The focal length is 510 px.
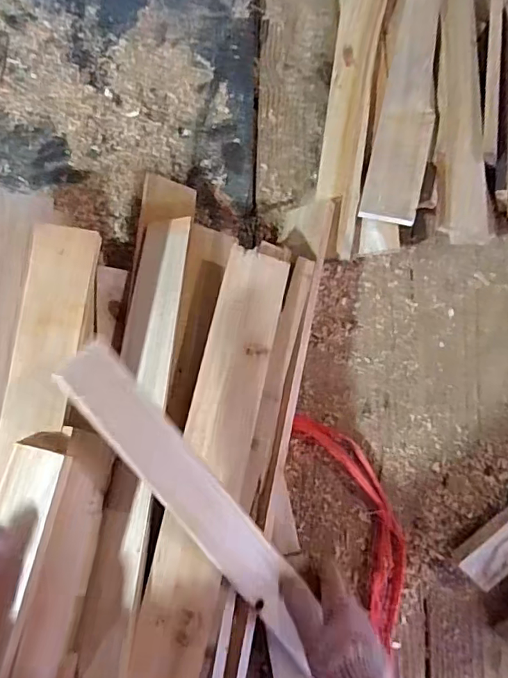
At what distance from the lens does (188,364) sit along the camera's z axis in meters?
0.565

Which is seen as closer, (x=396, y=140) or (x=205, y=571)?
(x=205, y=571)

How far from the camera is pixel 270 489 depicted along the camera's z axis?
545 mm

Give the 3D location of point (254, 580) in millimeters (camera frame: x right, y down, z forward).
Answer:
(0, 236, 485)

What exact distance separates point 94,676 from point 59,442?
20.6cm

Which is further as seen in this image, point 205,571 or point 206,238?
point 206,238

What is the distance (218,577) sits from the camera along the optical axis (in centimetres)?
47.4

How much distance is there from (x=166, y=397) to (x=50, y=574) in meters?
0.187

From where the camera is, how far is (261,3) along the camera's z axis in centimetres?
74.7

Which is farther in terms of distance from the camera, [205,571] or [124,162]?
[124,162]

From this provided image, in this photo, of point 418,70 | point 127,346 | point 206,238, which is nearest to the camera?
point 127,346

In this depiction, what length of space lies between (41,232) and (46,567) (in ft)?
1.028

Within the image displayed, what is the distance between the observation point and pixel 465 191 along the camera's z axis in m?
0.646

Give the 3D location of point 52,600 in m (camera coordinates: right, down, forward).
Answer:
(-0.173, 0.224, 0.421)

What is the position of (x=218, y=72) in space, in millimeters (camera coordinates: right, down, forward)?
(-51, -372, 722)

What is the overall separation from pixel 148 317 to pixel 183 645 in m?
0.325

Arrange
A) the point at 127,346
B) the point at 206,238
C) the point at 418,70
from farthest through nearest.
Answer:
1. the point at 418,70
2. the point at 206,238
3. the point at 127,346

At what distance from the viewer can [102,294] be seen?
0.573 m

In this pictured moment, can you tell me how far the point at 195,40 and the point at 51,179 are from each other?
28.4 centimetres

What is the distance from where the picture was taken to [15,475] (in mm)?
428

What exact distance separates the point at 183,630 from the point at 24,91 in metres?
0.688

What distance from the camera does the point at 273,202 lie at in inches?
27.55

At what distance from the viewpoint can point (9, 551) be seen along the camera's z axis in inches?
15.88
